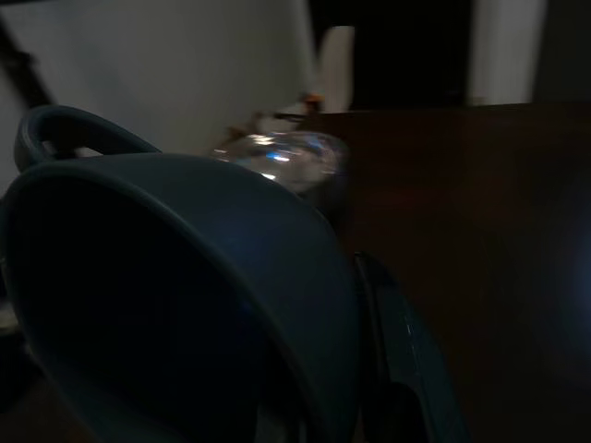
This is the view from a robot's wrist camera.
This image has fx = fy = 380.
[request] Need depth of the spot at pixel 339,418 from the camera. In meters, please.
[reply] 0.063 meters
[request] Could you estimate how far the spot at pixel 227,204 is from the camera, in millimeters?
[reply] 66 millimeters
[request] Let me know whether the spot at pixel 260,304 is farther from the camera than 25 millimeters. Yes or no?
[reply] yes
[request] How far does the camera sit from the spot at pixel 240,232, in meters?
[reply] 0.062 meters
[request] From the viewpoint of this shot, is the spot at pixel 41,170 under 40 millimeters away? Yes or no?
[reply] no
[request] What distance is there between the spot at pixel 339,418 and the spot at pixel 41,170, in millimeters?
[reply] 67 millimeters
